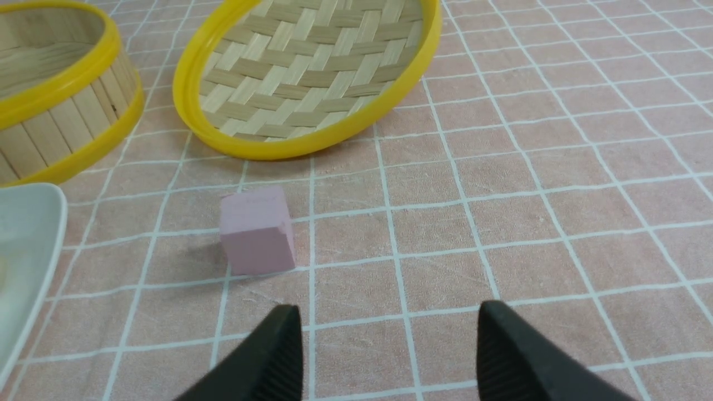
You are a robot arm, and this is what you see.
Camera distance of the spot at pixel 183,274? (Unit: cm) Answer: Close to 29.3 cm.
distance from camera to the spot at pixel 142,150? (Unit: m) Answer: Looks like 0.391 m.
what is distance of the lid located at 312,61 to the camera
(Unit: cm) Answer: The camera is 42.9 cm from the lid located at 312,61.
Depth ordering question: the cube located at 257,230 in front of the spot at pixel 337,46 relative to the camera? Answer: yes
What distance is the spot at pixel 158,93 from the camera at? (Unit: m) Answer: 0.457 m, roughly.
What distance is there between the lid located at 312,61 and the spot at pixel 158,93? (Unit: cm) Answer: Close to 14.6 cm.
